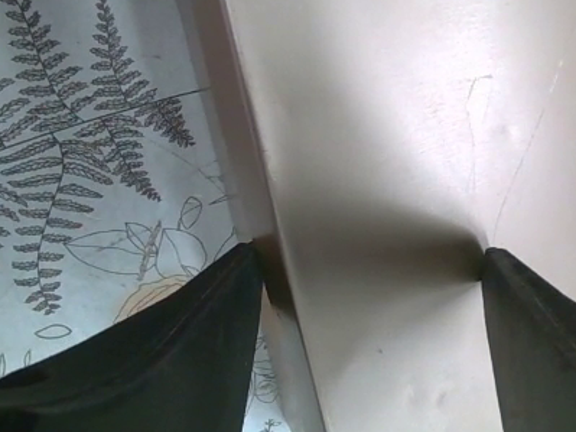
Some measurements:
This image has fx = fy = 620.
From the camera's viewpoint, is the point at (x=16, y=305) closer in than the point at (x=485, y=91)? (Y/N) N.
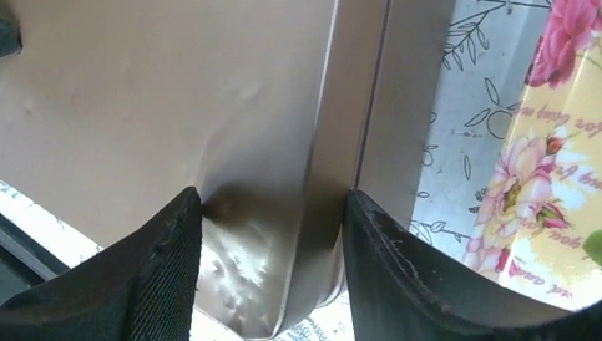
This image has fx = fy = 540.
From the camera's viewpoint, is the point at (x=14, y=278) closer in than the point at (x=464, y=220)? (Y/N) N.
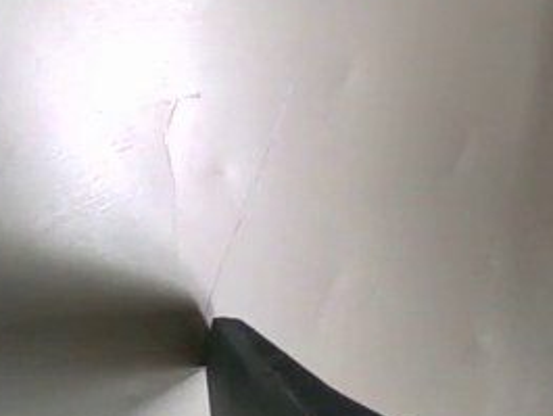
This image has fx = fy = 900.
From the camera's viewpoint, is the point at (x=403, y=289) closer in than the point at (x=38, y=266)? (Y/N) N.
